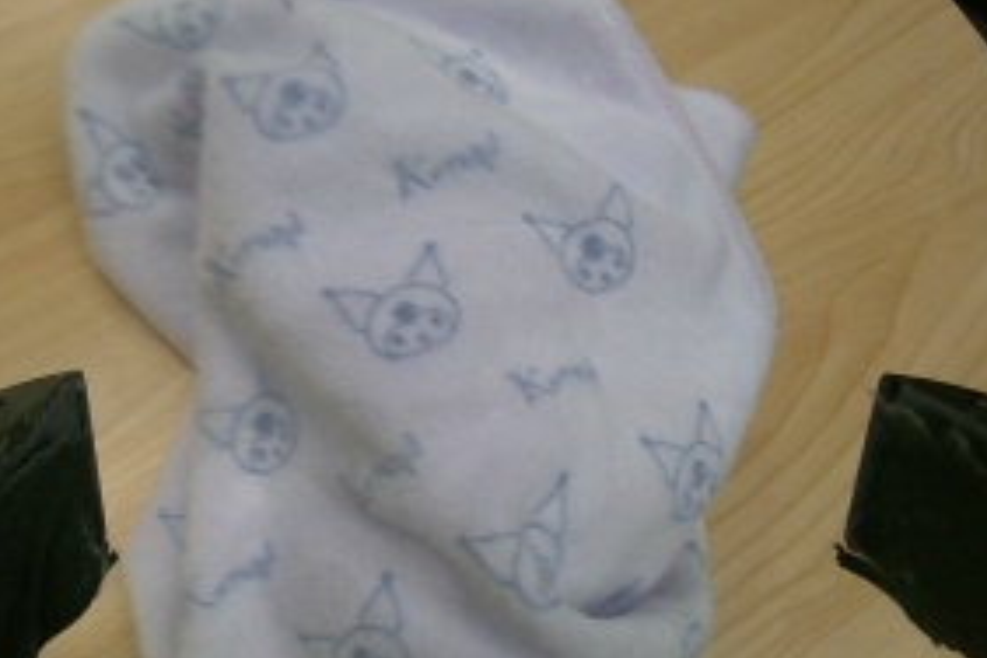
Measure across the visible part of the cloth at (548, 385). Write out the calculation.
Real size ≈ 14.1 cm
Endpoints: (197, 385), (757, 385)
Size in pixels = 757 − 197 = 560 px
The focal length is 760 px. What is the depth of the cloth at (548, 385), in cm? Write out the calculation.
Distance from the camera = focal length × real size ÷ size in pixels = 760 × 14.1 ÷ 560 = 19.1 cm
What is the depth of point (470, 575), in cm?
15.1
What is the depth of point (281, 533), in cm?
17.8
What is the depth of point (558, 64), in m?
0.20
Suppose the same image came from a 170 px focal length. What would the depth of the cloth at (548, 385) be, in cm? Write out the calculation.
Distance from the camera = focal length × real size ÷ size in pixels = 170 × 14.1 ÷ 560 = 4.3 cm
